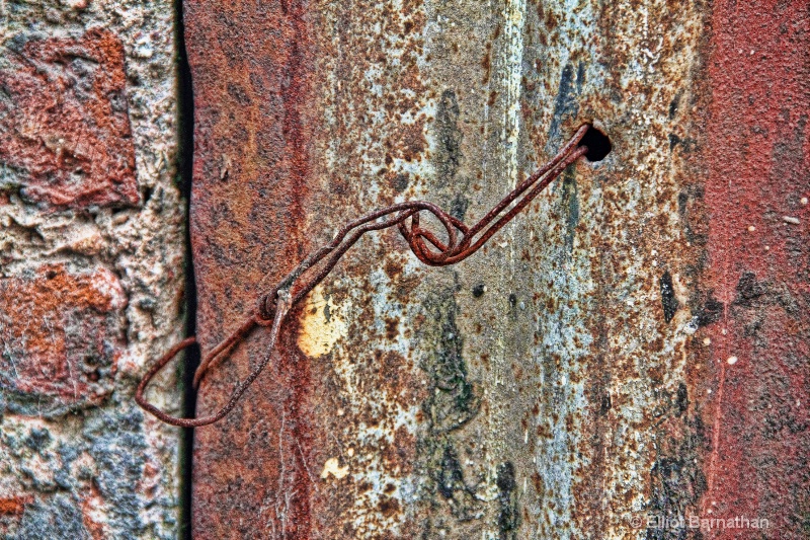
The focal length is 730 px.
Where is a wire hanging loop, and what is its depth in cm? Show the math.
Location: (341, 245)
Edges: (135, 399), (588, 124)
Apparent span = sqrt((588 - 135)^2 + (399 - 124)^2) = 530 px
Physical span: about 17.0 cm
Depth = focal length * physical span / apparent span = 730 * 17.0 / 530 = 23.4 cm
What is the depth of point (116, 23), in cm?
25.3
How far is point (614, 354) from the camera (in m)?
0.234
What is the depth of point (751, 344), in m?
0.221
